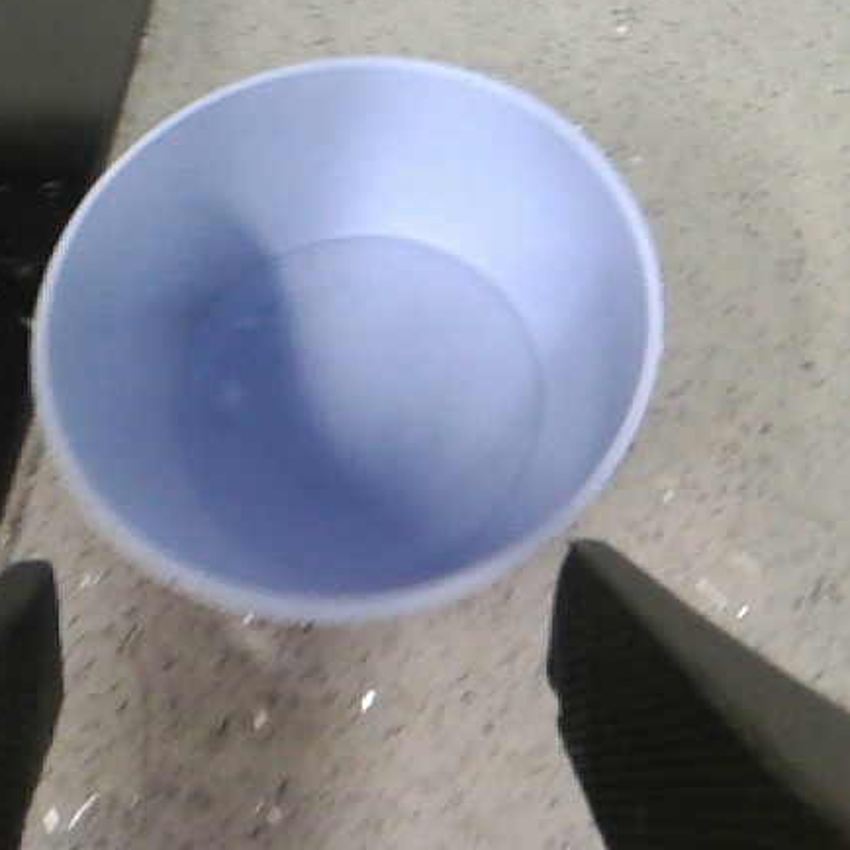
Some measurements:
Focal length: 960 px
Need the left-right offset of the light blue bowl at 349,331 wrt the fingertips. right 1.4 centimeters
How far away along the pointing direction is the light blue bowl at 349,331 from the gripper fingertips? 17.6 centimeters
